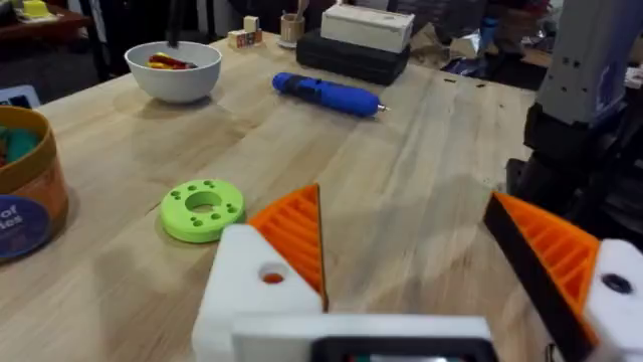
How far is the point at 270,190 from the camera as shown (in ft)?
1.502

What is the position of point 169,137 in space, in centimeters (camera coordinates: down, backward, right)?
(-6.9, -53.5, -21.8)

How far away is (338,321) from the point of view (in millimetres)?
103

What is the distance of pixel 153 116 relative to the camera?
58.4 centimetres

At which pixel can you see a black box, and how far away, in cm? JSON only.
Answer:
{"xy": [351, 58], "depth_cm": 78.5}

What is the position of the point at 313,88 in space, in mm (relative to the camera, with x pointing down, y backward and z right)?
(-172, -658, -8)

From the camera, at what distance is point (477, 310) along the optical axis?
343 mm

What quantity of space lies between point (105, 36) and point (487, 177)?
107.83 inches

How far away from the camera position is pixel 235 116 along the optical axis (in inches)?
24.08

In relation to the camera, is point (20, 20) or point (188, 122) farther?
point (20, 20)

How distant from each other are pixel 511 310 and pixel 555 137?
18.7 cm

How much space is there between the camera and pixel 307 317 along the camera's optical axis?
104mm

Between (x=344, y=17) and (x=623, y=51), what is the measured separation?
0.560 metres

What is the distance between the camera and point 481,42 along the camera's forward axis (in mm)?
1377

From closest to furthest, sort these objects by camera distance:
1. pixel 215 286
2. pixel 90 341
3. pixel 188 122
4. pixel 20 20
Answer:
pixel 215 286
pixel 90 341
pixel 188 122
pixel 20 20

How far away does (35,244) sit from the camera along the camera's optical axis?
34.1 cm

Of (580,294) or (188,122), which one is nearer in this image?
(580,294)

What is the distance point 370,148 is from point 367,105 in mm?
100
